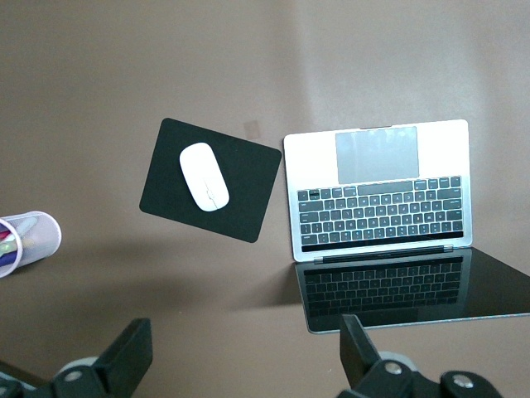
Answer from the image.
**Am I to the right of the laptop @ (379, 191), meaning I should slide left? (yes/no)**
No.

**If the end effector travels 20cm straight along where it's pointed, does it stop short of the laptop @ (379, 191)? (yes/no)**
Yes.

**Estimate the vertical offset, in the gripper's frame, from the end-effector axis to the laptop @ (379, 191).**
4.9cm up.

